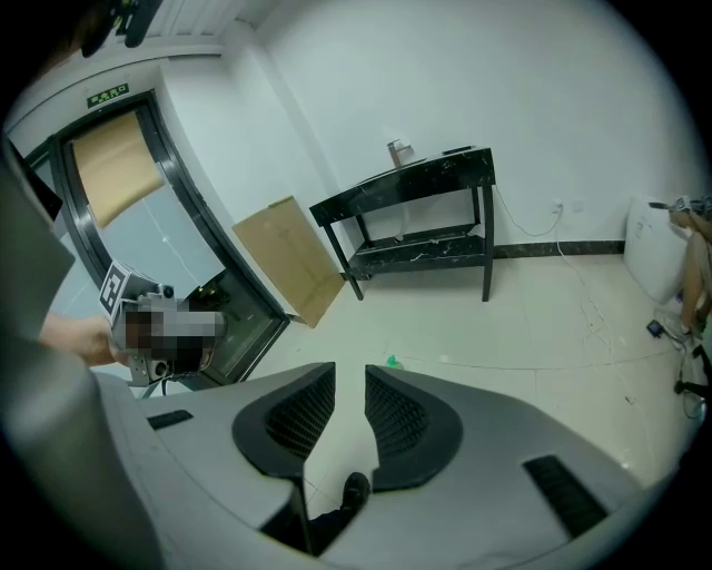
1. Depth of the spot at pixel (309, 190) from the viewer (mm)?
1214 millimetres.
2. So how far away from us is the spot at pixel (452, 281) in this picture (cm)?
113.5 centimetres.
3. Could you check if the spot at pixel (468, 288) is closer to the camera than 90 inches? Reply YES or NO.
YES.
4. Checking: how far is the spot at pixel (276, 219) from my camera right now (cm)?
116.0 centimetres.
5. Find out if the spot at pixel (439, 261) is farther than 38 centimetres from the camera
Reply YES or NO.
YES.
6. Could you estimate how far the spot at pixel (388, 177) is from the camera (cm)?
67.3 centimetres.
